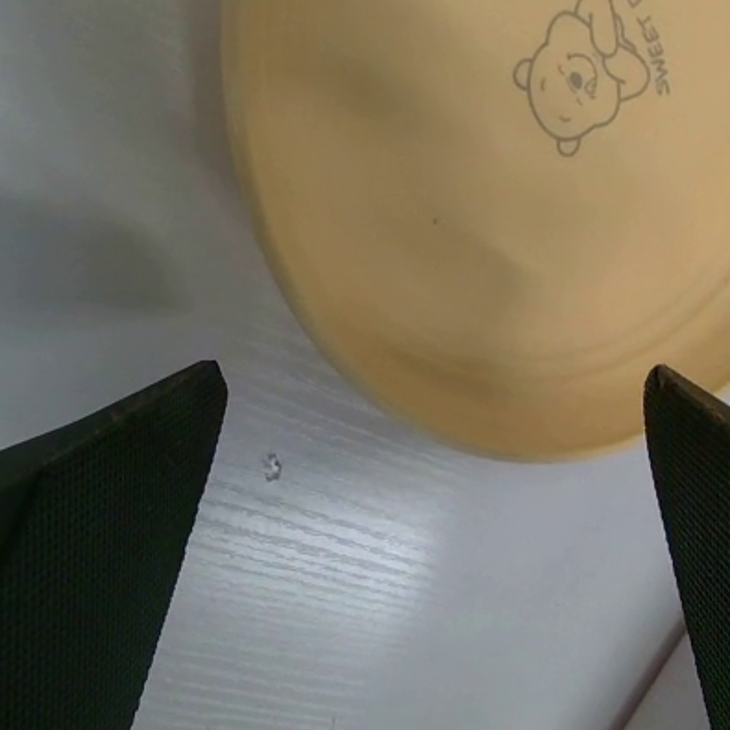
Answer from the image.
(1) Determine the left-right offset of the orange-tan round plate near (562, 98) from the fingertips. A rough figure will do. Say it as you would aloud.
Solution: right: three centimetres
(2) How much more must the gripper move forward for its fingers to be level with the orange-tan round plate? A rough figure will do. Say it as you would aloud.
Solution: eight centimetres
